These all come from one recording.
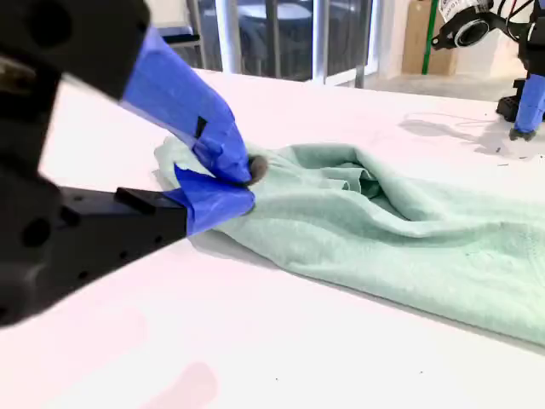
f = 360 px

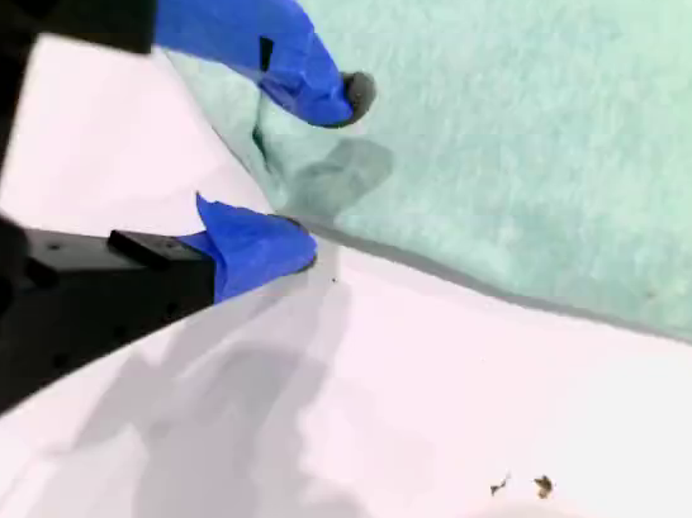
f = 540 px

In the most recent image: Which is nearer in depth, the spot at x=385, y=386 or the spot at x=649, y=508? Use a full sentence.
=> Weighing the spot at x=385, y=386 against the spot at x=649, y=508 for camera distance, the nearer is the spot at x=649, y=508.
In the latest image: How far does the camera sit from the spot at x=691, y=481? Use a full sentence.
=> The range from the camera to the spot at x=691, y=481 is 3.8 in.
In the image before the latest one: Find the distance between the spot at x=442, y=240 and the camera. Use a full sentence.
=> In camera coordinates, the spot at x=442, y=240 has a depth of 6.9 in.
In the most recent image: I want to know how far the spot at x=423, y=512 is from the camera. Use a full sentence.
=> The depth of the spot at x=423, y=512 is 4.4 in.
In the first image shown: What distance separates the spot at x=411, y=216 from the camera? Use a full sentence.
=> In camera coordinates, the spot at x=411, y=216 has a depth of 8.0 in.
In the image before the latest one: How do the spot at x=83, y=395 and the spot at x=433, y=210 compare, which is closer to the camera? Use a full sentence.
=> Between the spot at x=433, y=210 and the spot at x=83, y=395, the nearer to the camera turns out to be the spot at x=83, y=395.
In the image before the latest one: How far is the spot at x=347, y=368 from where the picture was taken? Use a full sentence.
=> The spot at x=347, y=368 is at a depth of 5.0 in.
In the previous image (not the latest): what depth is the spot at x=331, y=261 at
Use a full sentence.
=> Along the camera's viewing axis, the spot at x=331, y=261 is 6.6 in out.
